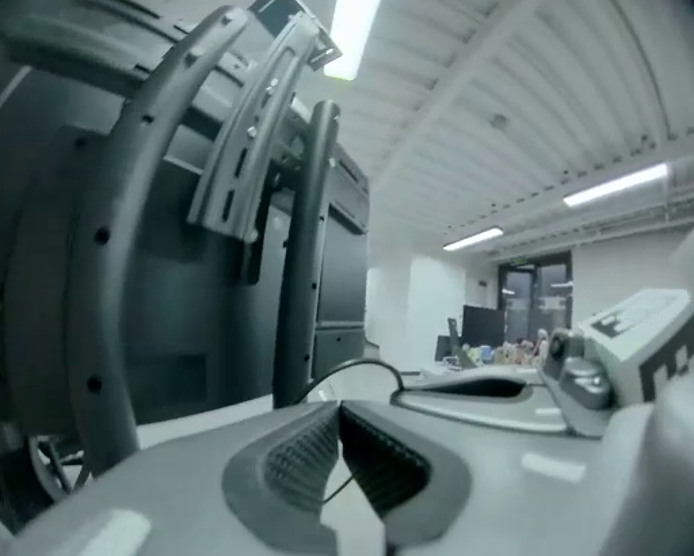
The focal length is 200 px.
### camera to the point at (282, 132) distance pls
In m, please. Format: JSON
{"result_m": 0.27}

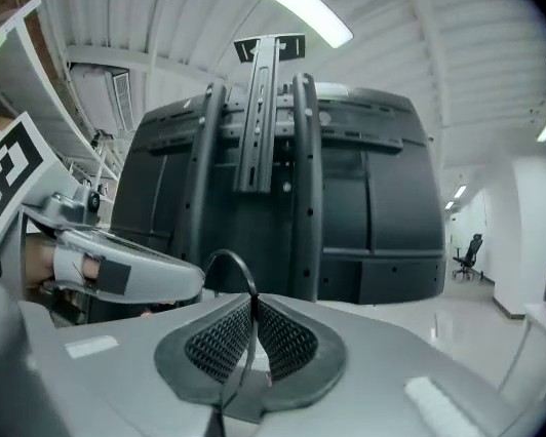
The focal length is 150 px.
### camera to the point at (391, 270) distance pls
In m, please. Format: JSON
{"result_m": 0.30}

